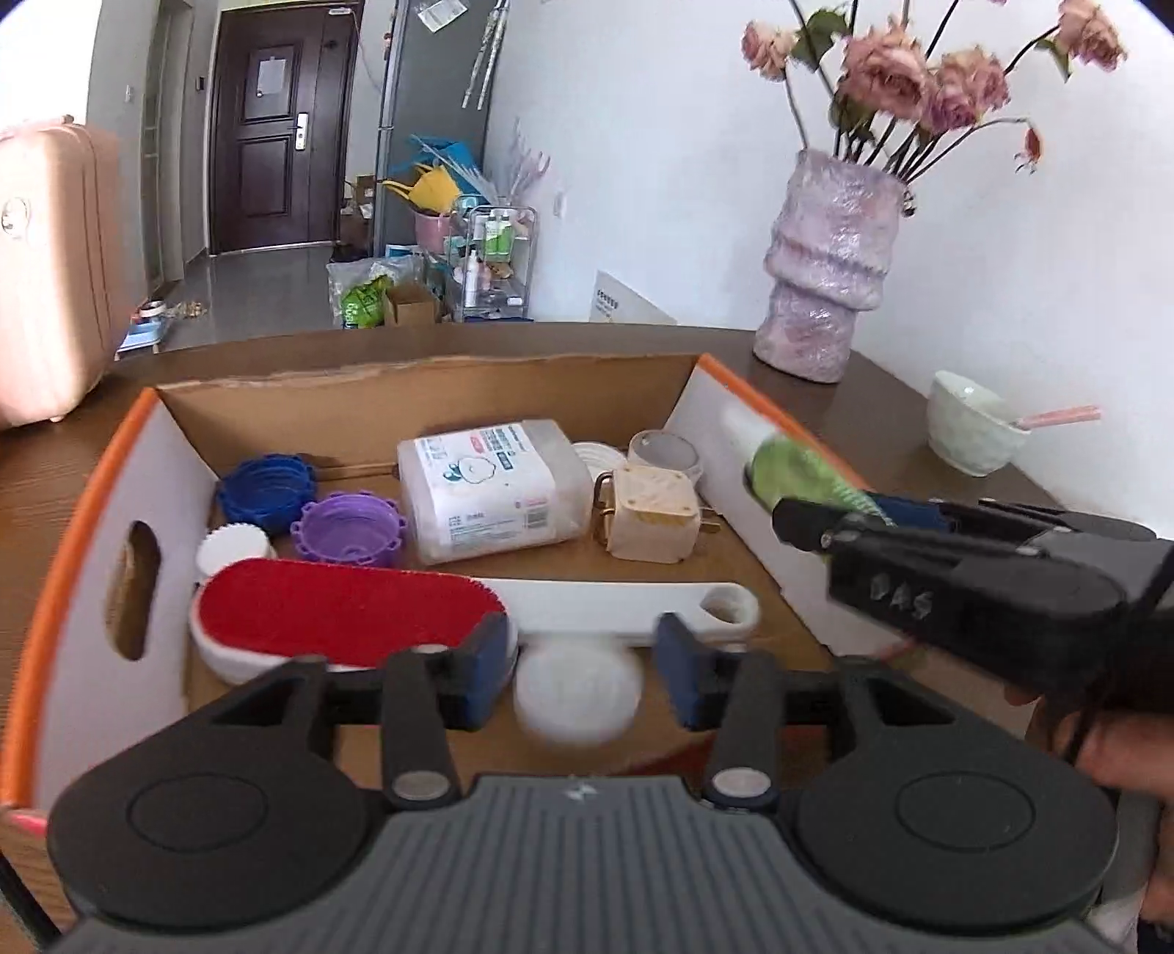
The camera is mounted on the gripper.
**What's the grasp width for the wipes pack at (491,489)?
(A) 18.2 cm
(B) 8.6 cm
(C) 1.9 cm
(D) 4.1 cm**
B

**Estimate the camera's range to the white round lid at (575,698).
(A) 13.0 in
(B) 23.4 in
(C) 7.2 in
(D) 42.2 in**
C

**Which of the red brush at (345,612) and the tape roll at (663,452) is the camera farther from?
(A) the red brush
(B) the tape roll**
B

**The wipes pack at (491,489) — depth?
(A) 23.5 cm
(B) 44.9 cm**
A

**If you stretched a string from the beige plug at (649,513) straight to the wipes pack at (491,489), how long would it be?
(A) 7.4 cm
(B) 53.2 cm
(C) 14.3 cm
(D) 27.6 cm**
A

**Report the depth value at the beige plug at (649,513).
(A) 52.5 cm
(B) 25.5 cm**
B

